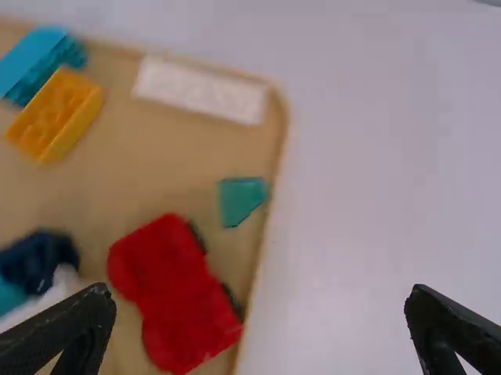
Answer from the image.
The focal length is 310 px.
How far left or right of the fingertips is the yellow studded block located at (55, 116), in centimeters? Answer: The left/right displacement of the yellow studded block located at (55, 116) relative to the tool tip is 14.0 cm to the left.
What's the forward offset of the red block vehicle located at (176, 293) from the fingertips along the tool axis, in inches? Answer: The forward offset of the red block vehicle located at (176, 293) from the gripper's fingertips along the gripper's pointing direction is 2.8 in.
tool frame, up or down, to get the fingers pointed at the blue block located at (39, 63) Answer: For pointing at the blue block located at (39, 63), the required vertical shift in the tool frame is up.
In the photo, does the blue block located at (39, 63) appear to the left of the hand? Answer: Yes
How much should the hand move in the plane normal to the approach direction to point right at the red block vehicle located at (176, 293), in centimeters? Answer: To center the red block vehicle located at (176, 293) on the tool axis, the gripper moves 5.0 cm to the left and 6.7 cm down.
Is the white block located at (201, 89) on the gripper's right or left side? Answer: The lateral correction needed for the white block located at (201, 89) is to the left.
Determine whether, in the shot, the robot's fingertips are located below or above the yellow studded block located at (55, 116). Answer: In the shot, the robot's fingertips are below the yellow studded block located at (55, 116).
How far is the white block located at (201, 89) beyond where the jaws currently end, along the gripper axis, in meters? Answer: The along-axis distance from the fingertips to the white block located at (201, 89) works out to 0.166 m.
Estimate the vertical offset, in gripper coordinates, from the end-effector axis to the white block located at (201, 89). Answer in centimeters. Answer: The up/down move of the end effector in its own frame that lines it up with the white block located at (201, 89) is 4.1 cm up.
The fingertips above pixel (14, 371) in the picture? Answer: Yes.
